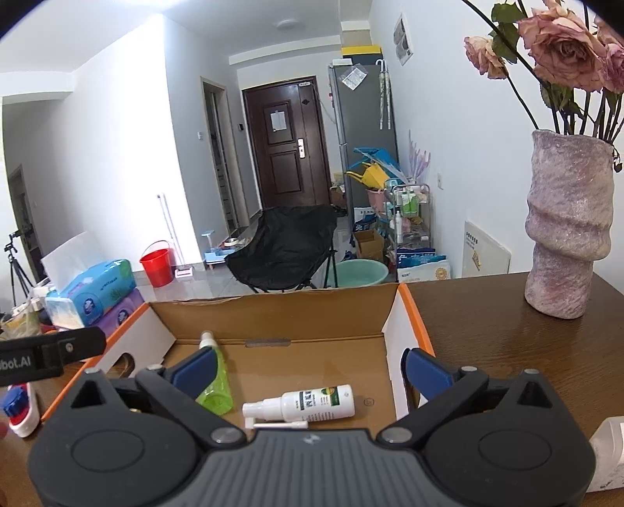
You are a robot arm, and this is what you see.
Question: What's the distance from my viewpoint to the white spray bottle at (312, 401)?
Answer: 9.0 inches

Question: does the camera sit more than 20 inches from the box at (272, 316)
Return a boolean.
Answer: false

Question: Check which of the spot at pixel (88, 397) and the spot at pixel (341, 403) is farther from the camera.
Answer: the spot at pixel (341, 403)

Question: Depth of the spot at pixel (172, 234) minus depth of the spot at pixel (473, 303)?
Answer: 86.8 inches

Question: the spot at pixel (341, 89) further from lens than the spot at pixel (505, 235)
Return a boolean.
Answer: true

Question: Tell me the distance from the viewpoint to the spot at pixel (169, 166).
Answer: 89.6 inches

